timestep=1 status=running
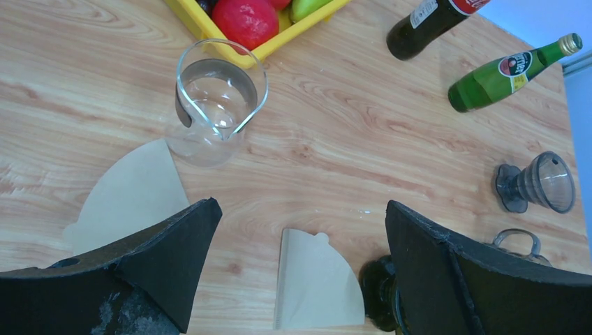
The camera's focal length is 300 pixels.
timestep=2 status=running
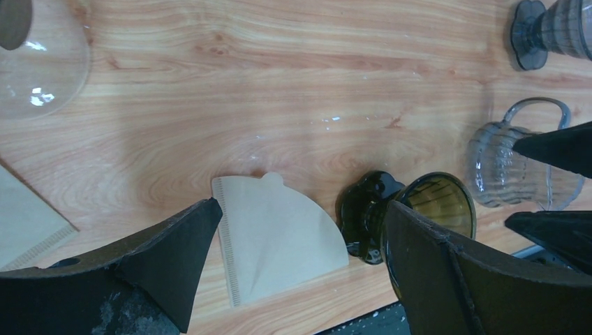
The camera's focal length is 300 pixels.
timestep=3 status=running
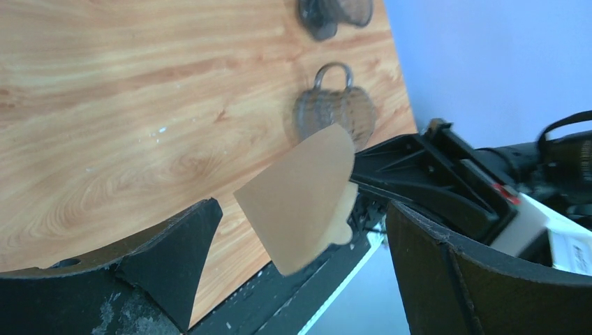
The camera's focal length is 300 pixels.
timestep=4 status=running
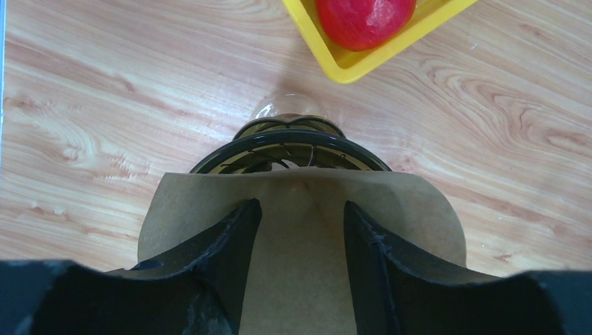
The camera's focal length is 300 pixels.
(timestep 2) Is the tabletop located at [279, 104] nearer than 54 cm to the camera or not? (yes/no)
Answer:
Yes.
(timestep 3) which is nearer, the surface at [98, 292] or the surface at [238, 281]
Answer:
surface at [98, 292]
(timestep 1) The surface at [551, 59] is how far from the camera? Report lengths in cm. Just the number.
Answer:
43.1
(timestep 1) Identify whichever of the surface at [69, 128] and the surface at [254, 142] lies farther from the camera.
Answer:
surface at [254, 142]
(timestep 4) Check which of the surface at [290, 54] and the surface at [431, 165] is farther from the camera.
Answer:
surface at [431, 165]
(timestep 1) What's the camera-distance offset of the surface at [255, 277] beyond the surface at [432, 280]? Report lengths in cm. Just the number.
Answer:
25.1
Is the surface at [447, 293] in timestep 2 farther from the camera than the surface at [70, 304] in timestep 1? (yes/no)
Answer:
Yes.
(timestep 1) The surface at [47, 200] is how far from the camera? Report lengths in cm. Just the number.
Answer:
28.3
